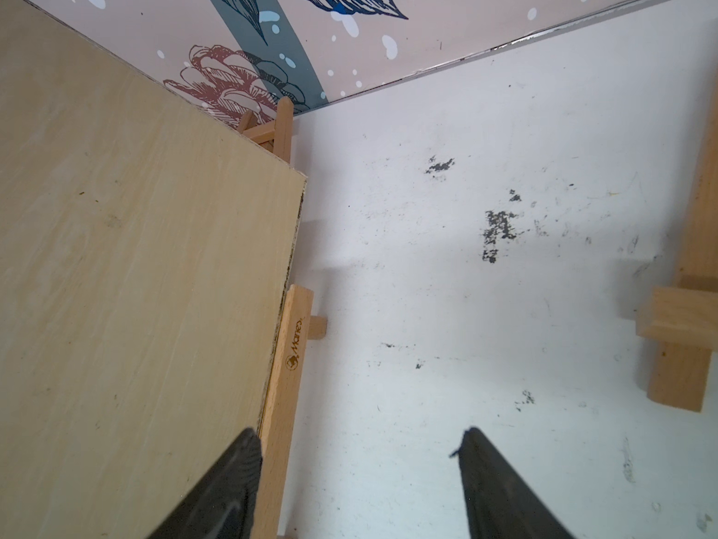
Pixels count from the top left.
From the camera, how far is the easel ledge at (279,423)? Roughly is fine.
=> 23 centimetres or so.
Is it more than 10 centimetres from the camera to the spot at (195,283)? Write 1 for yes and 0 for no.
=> 1
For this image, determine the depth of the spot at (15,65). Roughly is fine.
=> 18 centimetres, roughly.
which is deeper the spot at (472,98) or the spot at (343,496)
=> The spot at (472,98), it's more distant.
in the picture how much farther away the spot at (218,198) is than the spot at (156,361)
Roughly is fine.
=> Looks like 5 centimetres.
